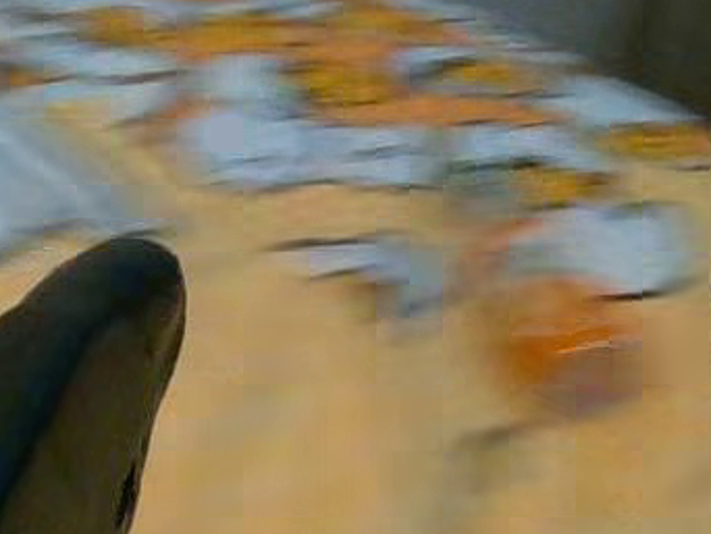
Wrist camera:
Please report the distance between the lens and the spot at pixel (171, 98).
62.6 cm.
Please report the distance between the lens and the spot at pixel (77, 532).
7.3 cm.
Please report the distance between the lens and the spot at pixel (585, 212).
55.6 cm.
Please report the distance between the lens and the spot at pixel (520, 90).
82.8 cm.
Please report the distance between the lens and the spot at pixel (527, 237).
50.2 cm.
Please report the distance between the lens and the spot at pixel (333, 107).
67.0 cm.
